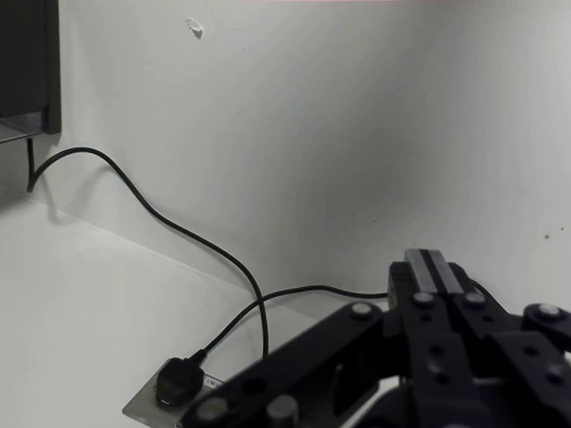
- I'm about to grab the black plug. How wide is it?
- Around 4.9 cm across.
